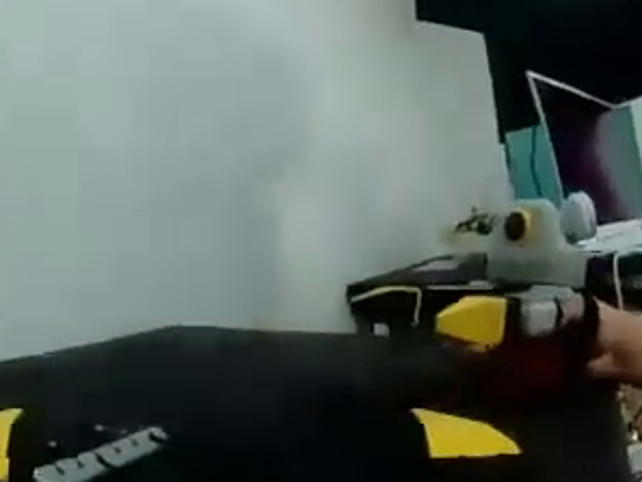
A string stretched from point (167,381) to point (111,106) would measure 506 mm.
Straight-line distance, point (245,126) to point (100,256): 511 mm.
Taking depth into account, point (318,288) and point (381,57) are 1185 mm apart.
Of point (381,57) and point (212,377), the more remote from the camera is point (381,57).
